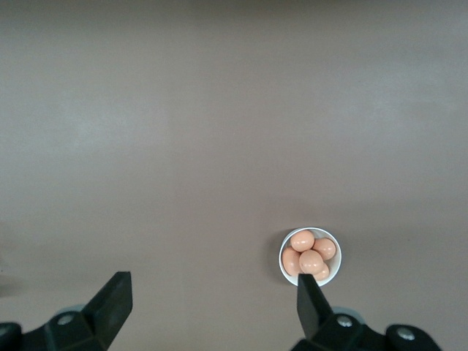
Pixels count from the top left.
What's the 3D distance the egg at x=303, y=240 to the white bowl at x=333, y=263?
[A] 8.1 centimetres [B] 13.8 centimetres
[A] 8.1 centimetres

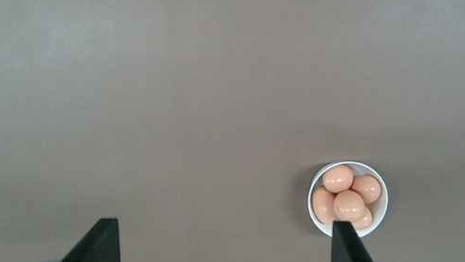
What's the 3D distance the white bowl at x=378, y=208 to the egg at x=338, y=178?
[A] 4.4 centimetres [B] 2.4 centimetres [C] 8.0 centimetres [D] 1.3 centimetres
[C] 8.0 centimetres

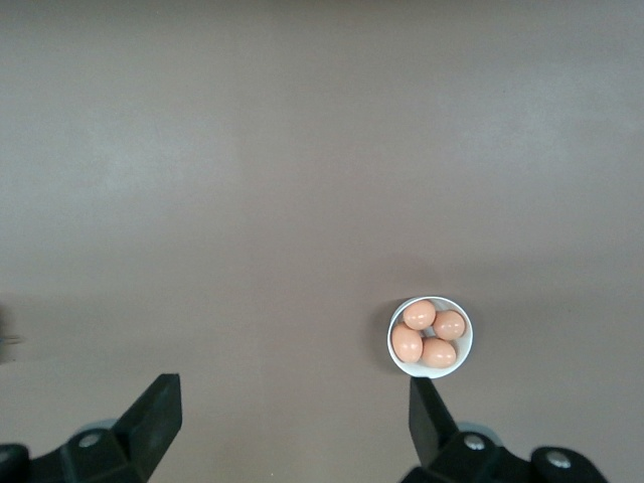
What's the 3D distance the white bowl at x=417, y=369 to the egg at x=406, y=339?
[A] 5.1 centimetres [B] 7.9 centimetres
[A] 5.1 centimetres

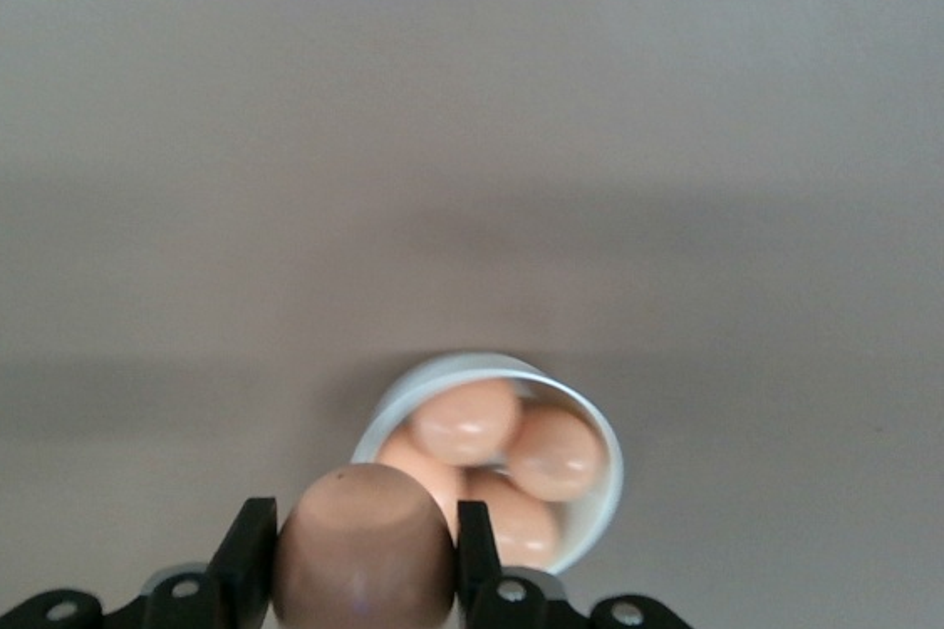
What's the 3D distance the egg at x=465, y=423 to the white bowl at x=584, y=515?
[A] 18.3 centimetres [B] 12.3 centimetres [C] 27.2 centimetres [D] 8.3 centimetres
[D] 8.3 centimetres

